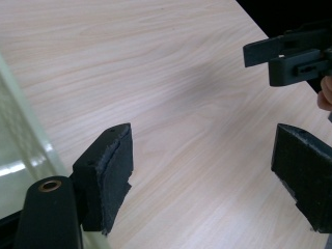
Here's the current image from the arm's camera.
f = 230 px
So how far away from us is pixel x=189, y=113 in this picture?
30.4 centimeters.
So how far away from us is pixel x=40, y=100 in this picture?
23.4 centimeters.
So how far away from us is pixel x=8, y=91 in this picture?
14.7 centimeters.
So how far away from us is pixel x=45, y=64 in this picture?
25.5 centimeters.
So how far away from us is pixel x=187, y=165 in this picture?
26.5 centimeters.
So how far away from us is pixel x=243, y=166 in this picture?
29.9 centimeters.
